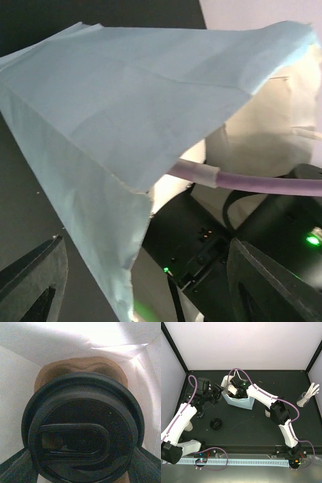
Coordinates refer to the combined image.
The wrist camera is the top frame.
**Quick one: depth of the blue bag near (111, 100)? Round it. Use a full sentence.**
The blue bag near (111, 100) is at a depth of 5 inches.

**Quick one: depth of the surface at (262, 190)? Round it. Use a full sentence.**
The surface at (262, 190) is at a depth of 5 inches.

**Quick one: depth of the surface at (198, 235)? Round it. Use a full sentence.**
The surface at (198, 235) is at a depth of 7 inches.

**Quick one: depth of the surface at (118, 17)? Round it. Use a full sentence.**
The surface at (118, 17) is at a depth of 15 inches.

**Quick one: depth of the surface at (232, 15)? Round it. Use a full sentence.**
The surface at (232, 15) is at a depth of 21 inches.

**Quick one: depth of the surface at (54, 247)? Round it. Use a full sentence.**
The surface at (54, 247) is at a depth of 3 inches.

